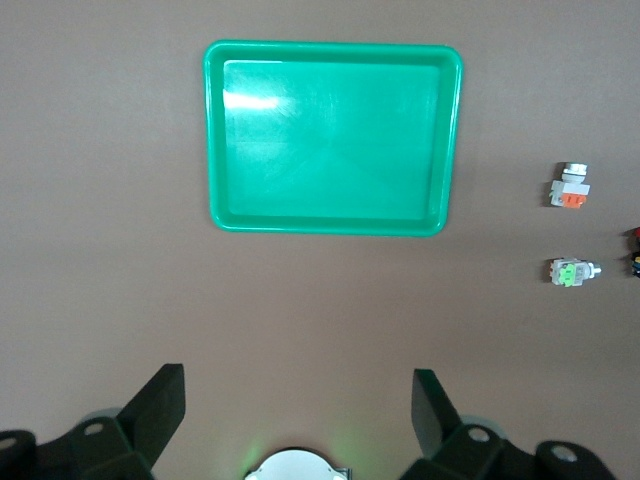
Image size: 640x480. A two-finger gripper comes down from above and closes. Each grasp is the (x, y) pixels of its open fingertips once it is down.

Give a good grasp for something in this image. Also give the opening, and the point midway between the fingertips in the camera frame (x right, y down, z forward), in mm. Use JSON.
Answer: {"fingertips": [[553, 211], [580, 157]], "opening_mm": 83, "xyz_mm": [353, -86, 558]}

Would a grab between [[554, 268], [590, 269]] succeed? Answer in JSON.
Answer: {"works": false, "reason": "too_narrow"}

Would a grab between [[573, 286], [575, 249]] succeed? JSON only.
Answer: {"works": true}

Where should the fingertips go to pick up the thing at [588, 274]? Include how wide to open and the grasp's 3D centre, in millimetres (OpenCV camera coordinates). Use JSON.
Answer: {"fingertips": [[566, 291], [573, 245]], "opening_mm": 77, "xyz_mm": [381, 38, 594]}

